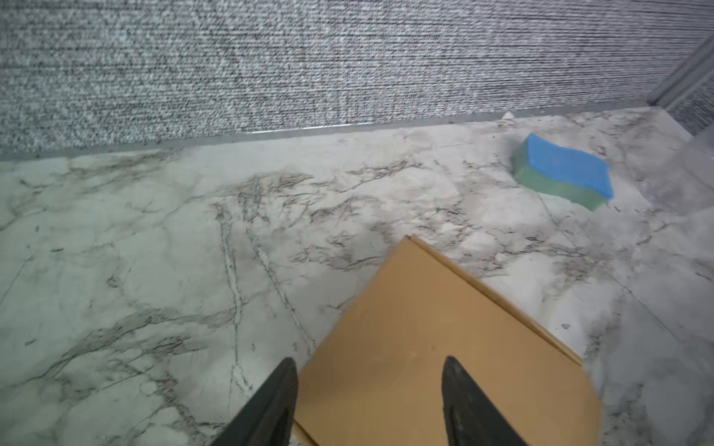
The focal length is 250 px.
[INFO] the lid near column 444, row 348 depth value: 177 mm
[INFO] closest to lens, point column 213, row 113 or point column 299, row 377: point column 299, row 377
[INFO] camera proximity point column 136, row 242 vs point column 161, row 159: point column 136, row 242
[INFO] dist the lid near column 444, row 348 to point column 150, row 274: 259 mm
